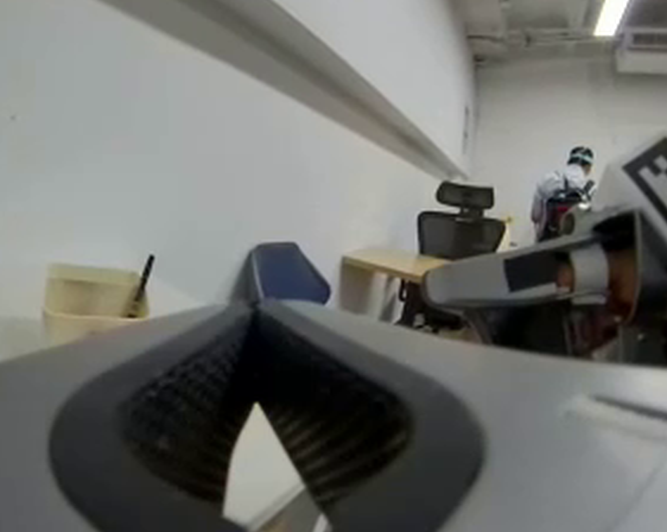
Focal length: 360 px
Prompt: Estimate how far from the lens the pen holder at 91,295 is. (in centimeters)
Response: 37.0cm

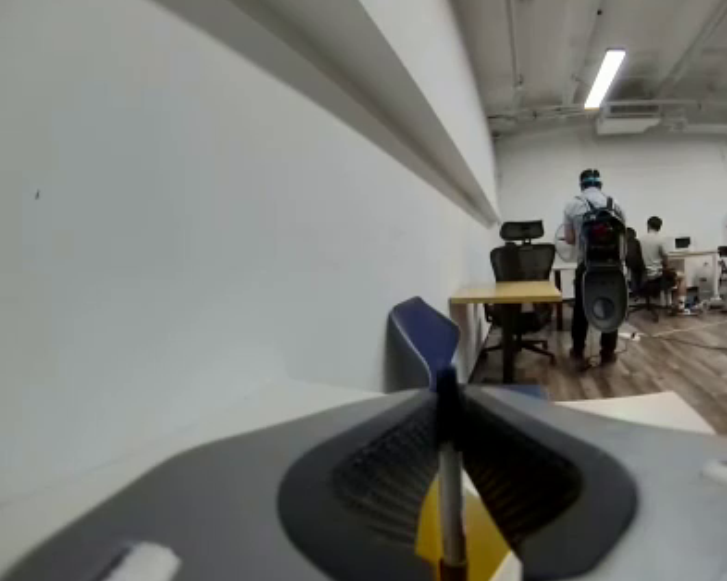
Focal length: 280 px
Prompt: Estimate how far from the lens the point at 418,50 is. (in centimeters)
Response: 69.7cm

